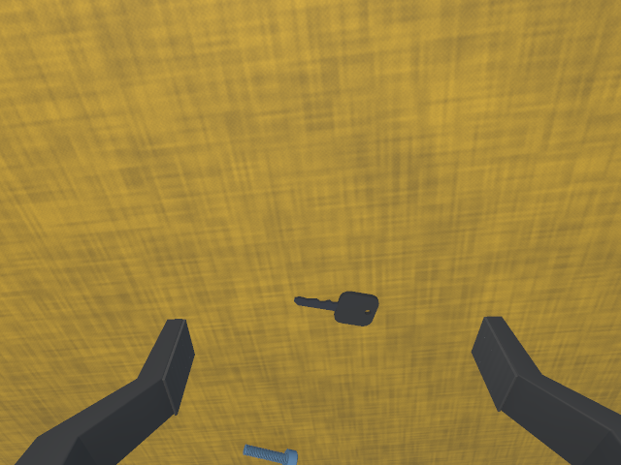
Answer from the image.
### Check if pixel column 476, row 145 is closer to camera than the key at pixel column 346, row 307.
yes

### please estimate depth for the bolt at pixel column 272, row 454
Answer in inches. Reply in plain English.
The depth of the bolt at pixel column 272, row 454 is 12.1 inches.

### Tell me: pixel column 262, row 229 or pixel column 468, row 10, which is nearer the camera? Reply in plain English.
Comparing pixel column 262, row 229 with pixel column 468, row 10, the nearer to the camera is pixel column 468, row 10.

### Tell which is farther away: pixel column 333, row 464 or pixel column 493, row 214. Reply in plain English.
Between pixel column 333, row 464 and pixel column 493, row 214, the object deeper in the scene is pixel column 333, row 464.

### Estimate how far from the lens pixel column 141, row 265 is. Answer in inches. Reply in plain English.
In camera coordinates, pixel column 141, row 265 has a depth of 8.5 inches.

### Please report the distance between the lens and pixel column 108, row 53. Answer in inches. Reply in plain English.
The distance between the lens and pixel column 108, row 53 is 6.2 inches.

